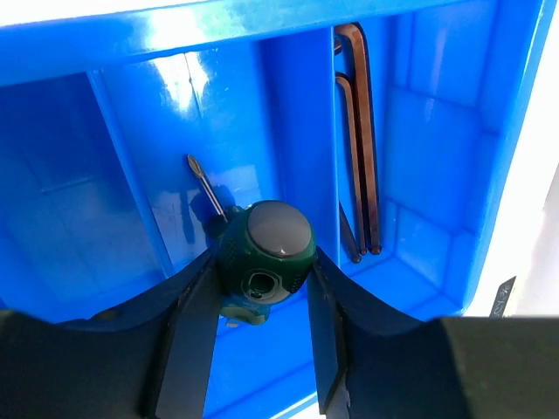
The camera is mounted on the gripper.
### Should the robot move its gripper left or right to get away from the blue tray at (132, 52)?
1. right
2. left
1

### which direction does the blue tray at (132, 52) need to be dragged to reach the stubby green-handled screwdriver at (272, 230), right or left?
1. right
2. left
1

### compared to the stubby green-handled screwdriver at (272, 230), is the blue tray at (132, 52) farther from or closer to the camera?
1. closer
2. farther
1

